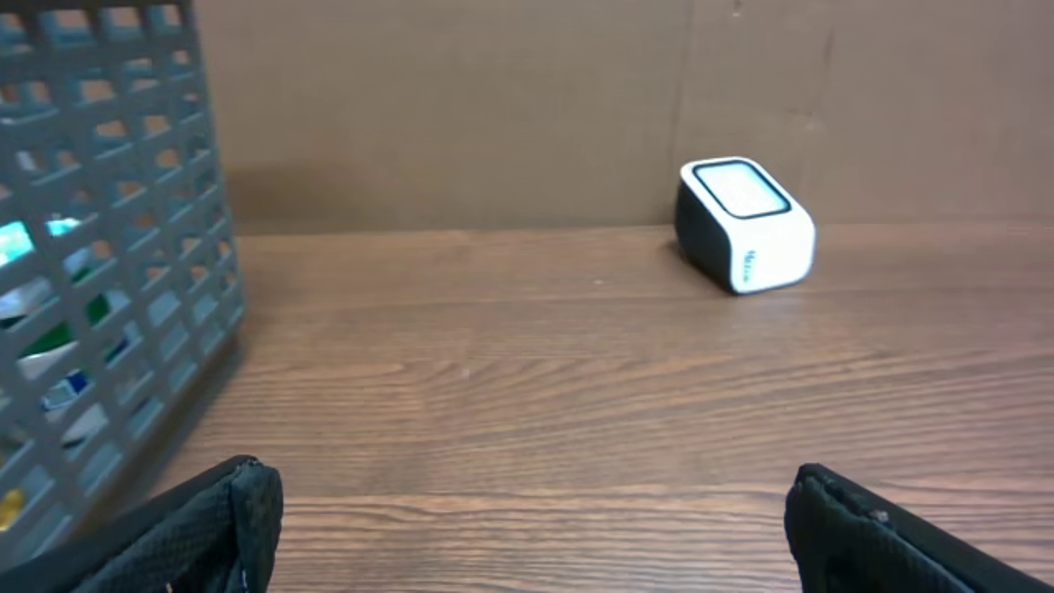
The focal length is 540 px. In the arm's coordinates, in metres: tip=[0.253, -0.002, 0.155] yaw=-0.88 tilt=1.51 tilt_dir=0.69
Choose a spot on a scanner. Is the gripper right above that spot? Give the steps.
Scanner: at (745, 223)
Where the gripper would land: below the picture
Error right in the picture ≈ 0.188 m
Error up in the picture ≈ 0.370 m
Picture right, in the arm's axes = (cos(yaw), sin(yaw)) = (cos(-0.88), sin(-0.88)) = (0.637, -0.771)
Picture up, in the arm's axes = (-sin(yaw), cos(yaw)) = (0.771, 0.637)
Move = error right * picture right + error up * picture up = 0.188 * (0.637, -0.771) + 0.370 * (0.771, 0.637) = (0.405, 0.091) m
Goal = tip + move = (0.253, -0.002) + (0.405, 0.091) = (0.658, 0.089) m
Length of the move = sqrt(0.405^2 + 0.091^2) = 0.415 m
Lined up (within 0.02 m)? 0.415 >= 0.02, so no
